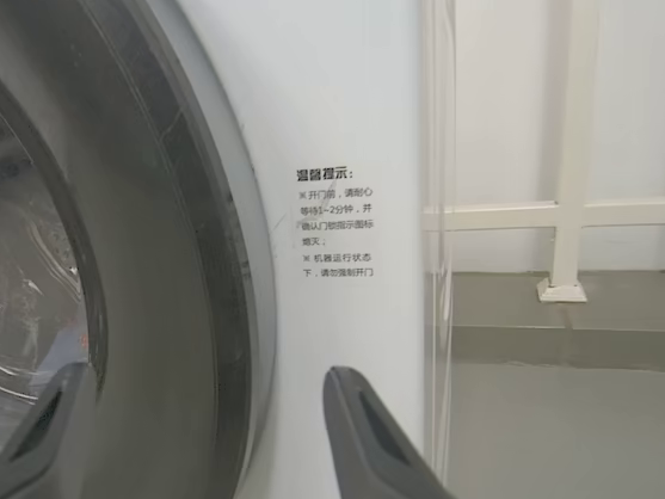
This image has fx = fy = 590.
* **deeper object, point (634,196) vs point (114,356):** Point (634,196)
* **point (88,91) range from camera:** 7.3 inches
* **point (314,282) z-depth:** 9.0 inches
